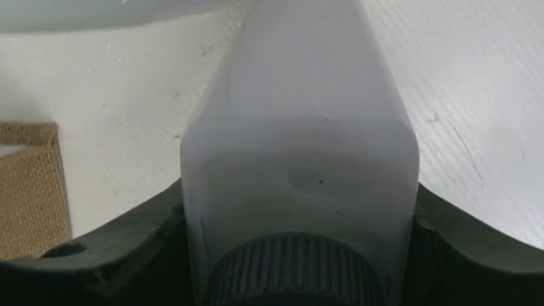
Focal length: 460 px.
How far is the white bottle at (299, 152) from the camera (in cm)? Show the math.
Actual size ≈ 4.4 cm
Edges: (182, 163), (416, 143)
Size in the image = √((416 − 182)² + (163 − 143)²) = 235 px
Depth = focal length × actual size / size in the image = 460 × 4.4 / 235 = 8.6 cm
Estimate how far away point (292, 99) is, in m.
0.090
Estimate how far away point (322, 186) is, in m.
0.084
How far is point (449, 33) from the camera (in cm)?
25.1
